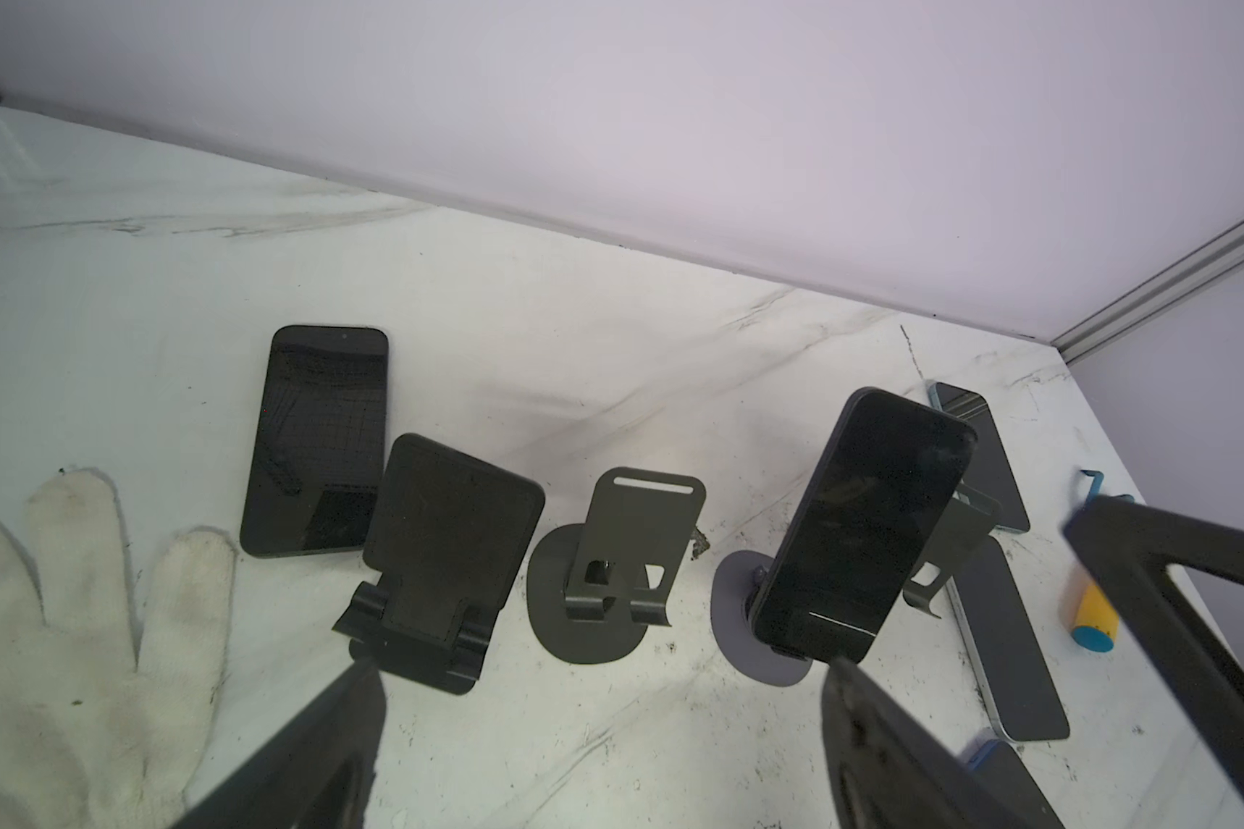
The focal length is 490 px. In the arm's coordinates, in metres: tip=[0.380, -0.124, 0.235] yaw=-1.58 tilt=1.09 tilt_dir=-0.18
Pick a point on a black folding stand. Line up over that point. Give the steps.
Black folding stand: at (443, 562)
Going straight down, the gripper lands at: (491, 738)
Offset right in the image ≈ -0.039 m
Offset up in the image ≈ 0.060 m
Image right, in the arm's axes = (cos(yaw), sin(yaw)) = (cos(-1.58), sin(-1.58)) = (-0.009, -1.000)
Image up, in the arm's axes = (-sin(yaw), cos(yaw)) = (1.000, -0.009)
Move = offset right × image right + offset up × image up = -0.039 × (-0.009, -1.000) + 0.060 × (1.000, -0.009) = (0.060, 0.038) m
Target = tip + move = (0.380, -0.124) + (0.060, 0.038) = (0.440, -0.086) m
Length of the move = √(0.060² + 0.038²) = 0.071 m
Lined up before moving (within 0.02 m)? 0.071 ≥ 0.02, so no
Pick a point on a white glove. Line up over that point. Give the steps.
White glove: at (69, 661)
Going straight down, the gripper lands at: (491, 738)
Offset right in the image ≈ -0.195 m
Offset up in the image ≈ 0.026 m
Image right, in the arm's axes = (cos(yaw), sin(yaw)) = (cos(-1.58), sin(-1.58)) = (-0.009, -1.000)
Image up, in the arm's axes = (-sin(yaw), cos(yaw)) = (1.000, -0.009)
Move = offset right × image right + offset up × image up = -0.195 × (-0.009, -1.000) + 0.026 × (1.000, -0.009) = (0.028, 0.195) m
Target = tip + move = (0.380, -0.124) + (0.028, 0.195) = (0.408, 0.071) m
Length of the move = √(0.028² + 0.195²) = 0.197 m
Lined up before moving (within 0.02 m)? 0.197 ≥ 0.02, so no
